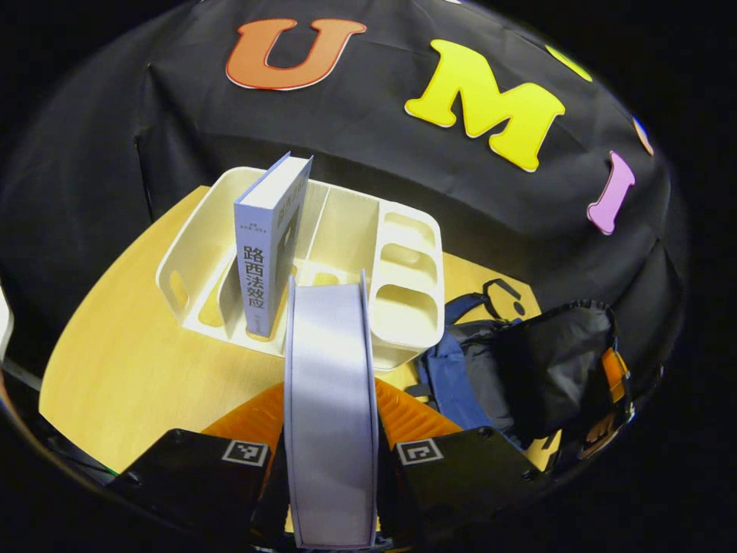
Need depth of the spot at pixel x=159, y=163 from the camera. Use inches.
approx. 17.5 inches
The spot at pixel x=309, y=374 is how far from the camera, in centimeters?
approx. 10.7 centimeters
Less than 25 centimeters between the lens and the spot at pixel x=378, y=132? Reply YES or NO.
NO
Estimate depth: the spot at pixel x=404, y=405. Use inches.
approx. 4.2 inches
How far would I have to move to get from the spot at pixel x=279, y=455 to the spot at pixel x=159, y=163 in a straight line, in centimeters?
approx. 83.9 centimeters
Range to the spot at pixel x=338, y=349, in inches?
approx. 4.6 inches
